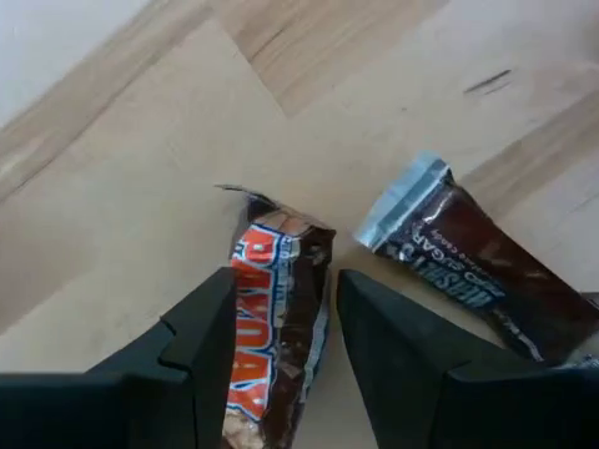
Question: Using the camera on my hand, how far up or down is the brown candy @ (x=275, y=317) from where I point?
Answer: 0.2 inches down

